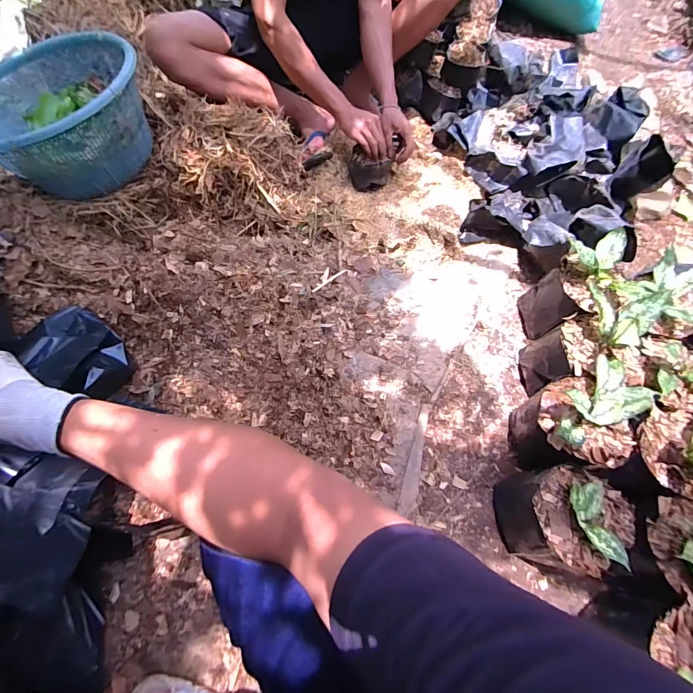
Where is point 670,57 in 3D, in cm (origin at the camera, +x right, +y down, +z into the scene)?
(121.1, -108.2, 140.7)

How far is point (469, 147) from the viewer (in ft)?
3.323

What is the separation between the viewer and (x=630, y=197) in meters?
1.017

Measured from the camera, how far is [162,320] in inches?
30.95

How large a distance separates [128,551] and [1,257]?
0.628m

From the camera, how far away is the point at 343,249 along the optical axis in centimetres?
93.8

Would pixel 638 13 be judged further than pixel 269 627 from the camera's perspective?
Yes

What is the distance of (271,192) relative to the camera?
90.8 cm

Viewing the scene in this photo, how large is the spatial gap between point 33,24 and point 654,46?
7.018ft

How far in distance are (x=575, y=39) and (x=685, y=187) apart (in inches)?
30.21

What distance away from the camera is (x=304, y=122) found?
3.307ft

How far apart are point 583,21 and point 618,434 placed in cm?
149.8

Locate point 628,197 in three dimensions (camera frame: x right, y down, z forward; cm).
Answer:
(74.9, -39.9, 101.5)

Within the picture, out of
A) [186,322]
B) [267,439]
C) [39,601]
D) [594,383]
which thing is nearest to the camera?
[267,439]

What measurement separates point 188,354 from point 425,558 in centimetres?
67.0

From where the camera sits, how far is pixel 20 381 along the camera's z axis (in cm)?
33.6

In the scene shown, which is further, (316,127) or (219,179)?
(316,127)

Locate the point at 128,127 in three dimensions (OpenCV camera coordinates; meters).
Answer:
(-0.429, -0.432, 0.722)

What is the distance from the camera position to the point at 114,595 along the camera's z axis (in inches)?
25.45

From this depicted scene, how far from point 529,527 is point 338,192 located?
2.723ft

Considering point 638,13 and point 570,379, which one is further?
point 638,13

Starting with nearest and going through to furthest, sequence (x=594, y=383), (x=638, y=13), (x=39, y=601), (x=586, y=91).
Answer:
(x=39, y=601)
(x=594, y=383)
(x=586, y=91)
(x=638, y=13)

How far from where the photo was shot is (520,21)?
136.7 centimetres
